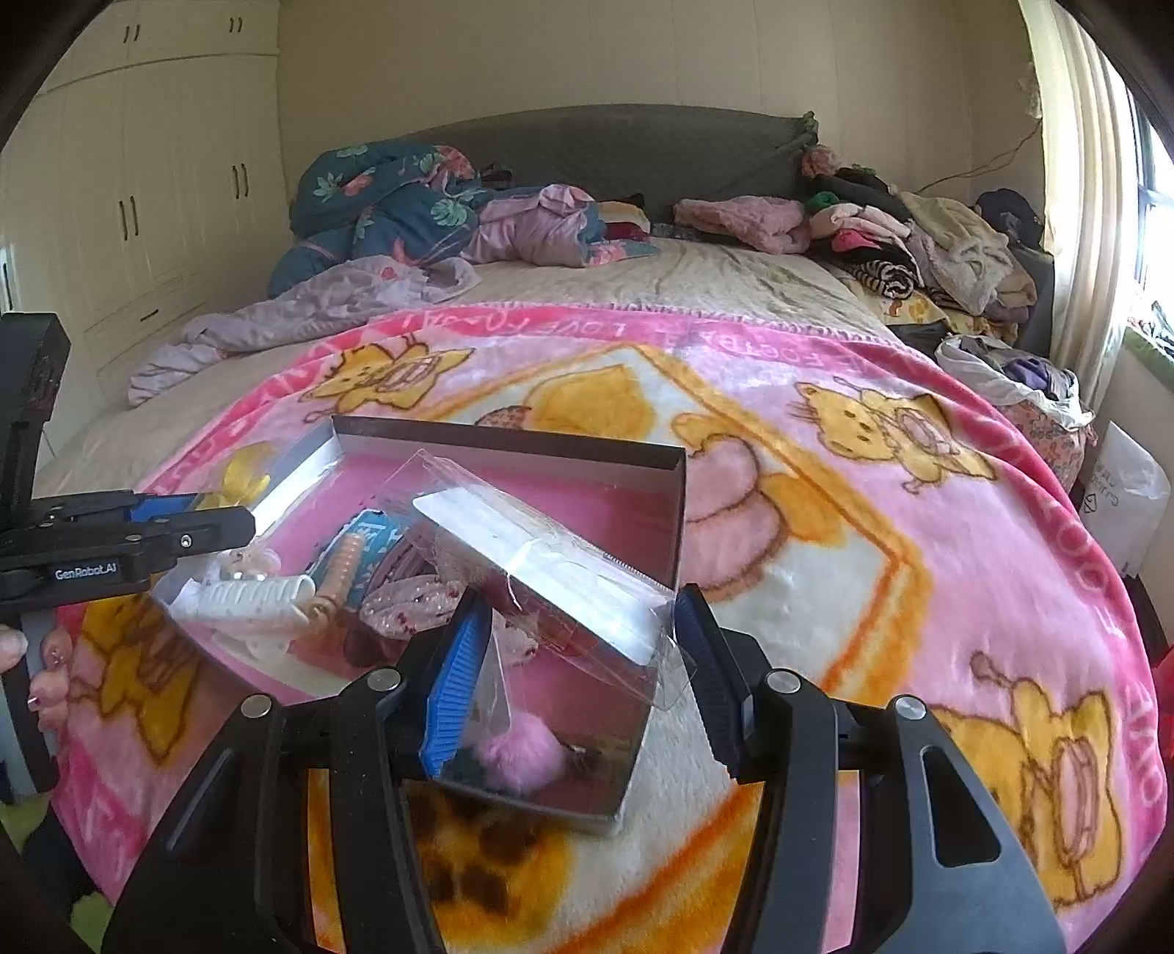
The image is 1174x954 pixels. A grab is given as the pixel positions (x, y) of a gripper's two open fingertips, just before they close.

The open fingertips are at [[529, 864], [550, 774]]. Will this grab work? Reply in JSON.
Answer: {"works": true}

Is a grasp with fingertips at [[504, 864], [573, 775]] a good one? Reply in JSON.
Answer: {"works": false, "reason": "blocked"}

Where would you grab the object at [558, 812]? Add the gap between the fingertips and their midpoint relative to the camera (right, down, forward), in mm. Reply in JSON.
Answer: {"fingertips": [[558, 786], [594, 866]], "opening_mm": 37, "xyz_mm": [-3, 130, 134]}

